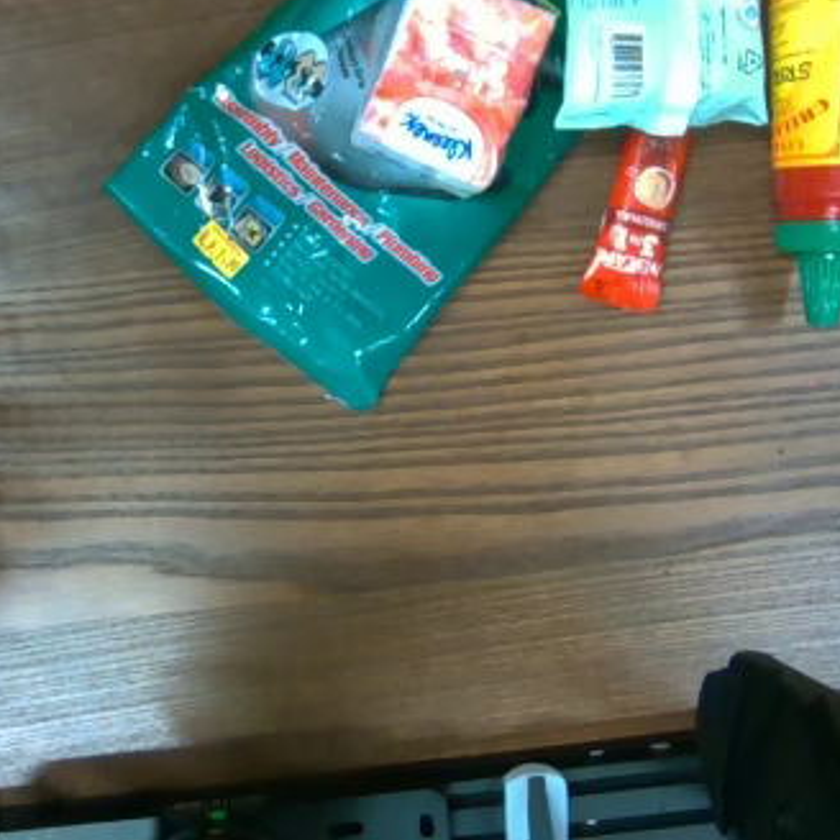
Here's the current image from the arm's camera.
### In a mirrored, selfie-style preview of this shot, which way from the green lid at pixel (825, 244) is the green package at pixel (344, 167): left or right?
Right.

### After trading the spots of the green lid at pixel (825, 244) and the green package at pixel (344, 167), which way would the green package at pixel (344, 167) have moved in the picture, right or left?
Right.

